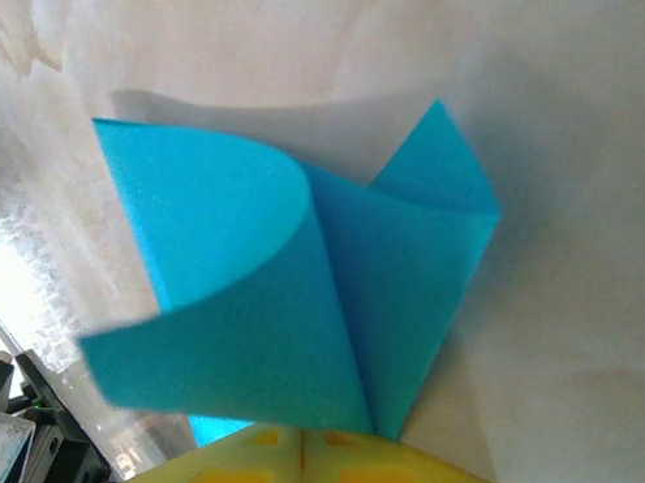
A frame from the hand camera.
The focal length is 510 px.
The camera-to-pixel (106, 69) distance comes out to 9.7 centimeters.
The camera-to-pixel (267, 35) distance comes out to 6.2 centimeters.
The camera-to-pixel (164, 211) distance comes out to 8.9 centimeters.
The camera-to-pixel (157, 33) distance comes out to 7.9 centimeters.
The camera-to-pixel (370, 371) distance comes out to 7.3 centimeters.
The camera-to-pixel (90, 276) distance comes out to 17.3 centimeters.
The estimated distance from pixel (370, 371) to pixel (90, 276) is 13.3 centimeters.
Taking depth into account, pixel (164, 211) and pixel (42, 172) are 10.1 centimeters apart.
